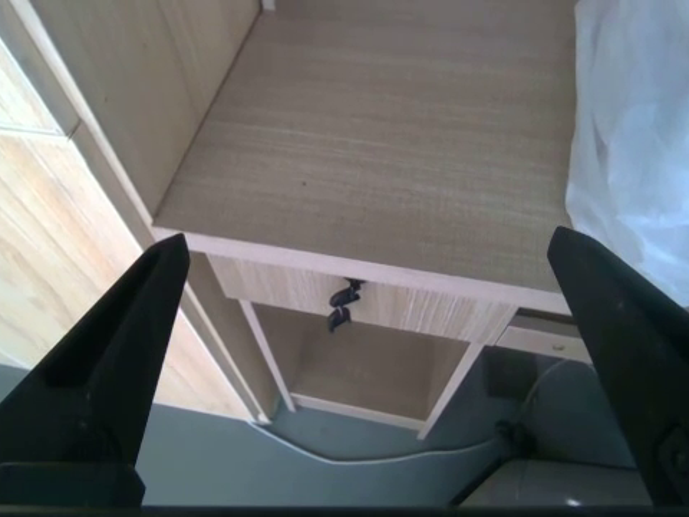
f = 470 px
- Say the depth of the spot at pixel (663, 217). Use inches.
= 11.4
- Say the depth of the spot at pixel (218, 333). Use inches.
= 23.0
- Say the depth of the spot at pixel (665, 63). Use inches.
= 12.4
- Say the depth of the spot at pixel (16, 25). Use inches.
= 9.3
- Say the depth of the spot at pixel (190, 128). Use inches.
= 16.9
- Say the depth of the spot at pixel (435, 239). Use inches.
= 15.0
